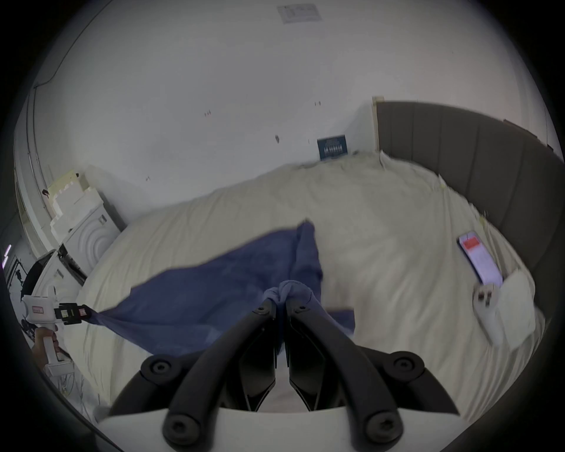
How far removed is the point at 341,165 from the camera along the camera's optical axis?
0.73 metres

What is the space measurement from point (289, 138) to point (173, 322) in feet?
3.19

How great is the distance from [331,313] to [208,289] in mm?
271

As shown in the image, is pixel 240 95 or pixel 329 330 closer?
pixel 329 330

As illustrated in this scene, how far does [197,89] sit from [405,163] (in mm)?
1115

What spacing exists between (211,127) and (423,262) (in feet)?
3.58

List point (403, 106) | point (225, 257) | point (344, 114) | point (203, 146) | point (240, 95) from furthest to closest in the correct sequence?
1. point (203, 146)
2. point (344, 114)
3. point (240, 95)
4. point (403, 106)
5. point (225, 257)

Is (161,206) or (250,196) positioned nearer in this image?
(250,196)

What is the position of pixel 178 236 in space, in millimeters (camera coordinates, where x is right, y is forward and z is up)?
(-425, 600, -42)

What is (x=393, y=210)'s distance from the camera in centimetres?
38.5

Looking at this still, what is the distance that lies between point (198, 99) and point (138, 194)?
88.9 centimetres

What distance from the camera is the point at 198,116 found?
750mm

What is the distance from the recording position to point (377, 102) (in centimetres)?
62.9

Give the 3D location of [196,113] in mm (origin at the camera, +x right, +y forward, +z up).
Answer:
(-499, 737, 653)

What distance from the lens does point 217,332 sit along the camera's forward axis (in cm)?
25.6

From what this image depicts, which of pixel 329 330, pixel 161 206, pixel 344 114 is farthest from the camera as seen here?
pixel 161 206

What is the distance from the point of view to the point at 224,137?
844mm

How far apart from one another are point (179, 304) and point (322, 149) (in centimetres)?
99.7

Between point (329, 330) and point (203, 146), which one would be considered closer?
point (329, 330)

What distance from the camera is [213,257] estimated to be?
436 millimetres

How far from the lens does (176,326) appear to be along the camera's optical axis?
0.908ft

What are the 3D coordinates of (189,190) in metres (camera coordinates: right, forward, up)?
(-0.646, 1.024, 0.249)

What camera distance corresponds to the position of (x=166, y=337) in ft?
0.83
